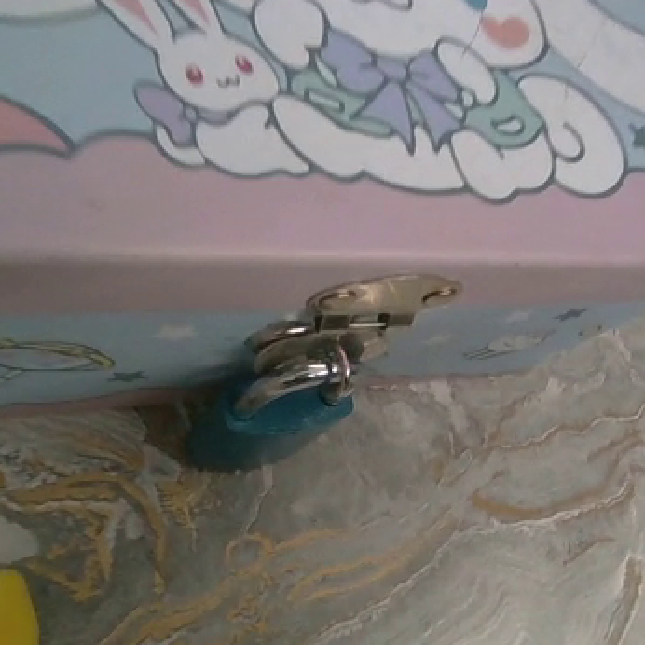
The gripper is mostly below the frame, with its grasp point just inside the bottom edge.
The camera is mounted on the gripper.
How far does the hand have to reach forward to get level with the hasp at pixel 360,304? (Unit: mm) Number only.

23

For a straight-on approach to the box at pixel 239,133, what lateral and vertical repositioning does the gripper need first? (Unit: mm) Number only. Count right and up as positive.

(-17, 57)

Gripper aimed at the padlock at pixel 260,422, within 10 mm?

No.

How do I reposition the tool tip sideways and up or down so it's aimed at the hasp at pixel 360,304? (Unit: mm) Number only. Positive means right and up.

(-4, 33)

